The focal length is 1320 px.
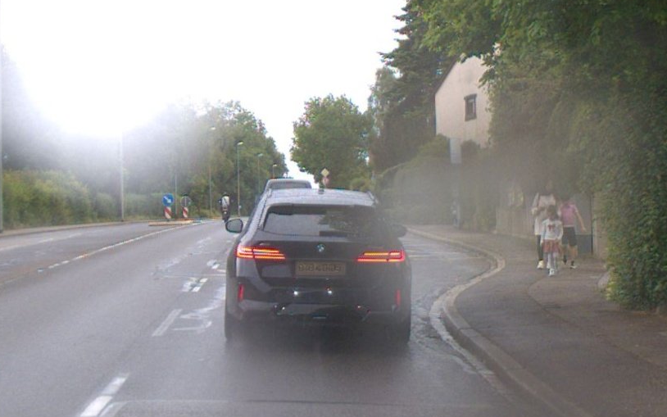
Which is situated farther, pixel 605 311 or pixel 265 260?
pixel 605 311

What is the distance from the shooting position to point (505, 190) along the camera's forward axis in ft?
139

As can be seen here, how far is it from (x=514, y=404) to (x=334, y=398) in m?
1.34

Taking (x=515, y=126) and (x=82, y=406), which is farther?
(x=515, y=126)

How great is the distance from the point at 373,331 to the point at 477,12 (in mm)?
4672

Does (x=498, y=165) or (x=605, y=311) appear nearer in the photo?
(x=605, y=311)

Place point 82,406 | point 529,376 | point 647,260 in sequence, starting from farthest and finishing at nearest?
1. point 647,260
2. point 529,376
3. point 82,406

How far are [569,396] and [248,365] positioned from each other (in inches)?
135

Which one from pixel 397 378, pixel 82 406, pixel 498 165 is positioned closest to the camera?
pixel 82 406

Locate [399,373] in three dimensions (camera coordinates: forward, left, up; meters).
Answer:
(12.23, -0.60, -1.45)

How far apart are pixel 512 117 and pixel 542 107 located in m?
2.01

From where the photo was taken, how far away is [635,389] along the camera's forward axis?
9.76 m

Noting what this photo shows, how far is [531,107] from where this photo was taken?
30322 mm

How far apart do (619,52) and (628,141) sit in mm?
1197

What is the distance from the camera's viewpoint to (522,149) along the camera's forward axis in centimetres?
3333

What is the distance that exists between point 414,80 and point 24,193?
24458mm

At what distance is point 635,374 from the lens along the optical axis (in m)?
10.5

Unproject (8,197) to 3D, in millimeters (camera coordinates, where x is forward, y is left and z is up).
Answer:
(60680, 14932, 508)

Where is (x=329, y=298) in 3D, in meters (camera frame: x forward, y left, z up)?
(12.20, 0.03, -0.79)

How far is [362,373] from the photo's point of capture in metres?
12.2

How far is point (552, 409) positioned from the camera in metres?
9.67

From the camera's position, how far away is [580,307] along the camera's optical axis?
52.0 ft

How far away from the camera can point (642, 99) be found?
1504 cm
